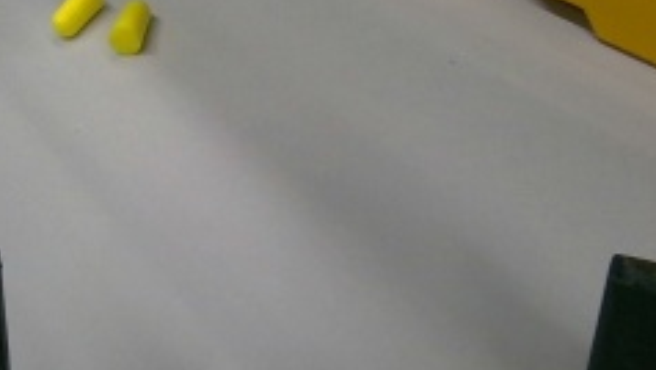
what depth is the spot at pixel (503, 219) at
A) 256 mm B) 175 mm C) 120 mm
B
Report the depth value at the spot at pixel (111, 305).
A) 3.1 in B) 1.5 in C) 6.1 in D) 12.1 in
C
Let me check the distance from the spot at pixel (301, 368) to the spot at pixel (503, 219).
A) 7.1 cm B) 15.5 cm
A
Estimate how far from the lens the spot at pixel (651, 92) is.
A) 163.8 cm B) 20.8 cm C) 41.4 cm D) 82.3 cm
B
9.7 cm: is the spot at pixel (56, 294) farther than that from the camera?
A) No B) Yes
B
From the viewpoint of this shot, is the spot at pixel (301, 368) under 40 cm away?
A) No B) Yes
B
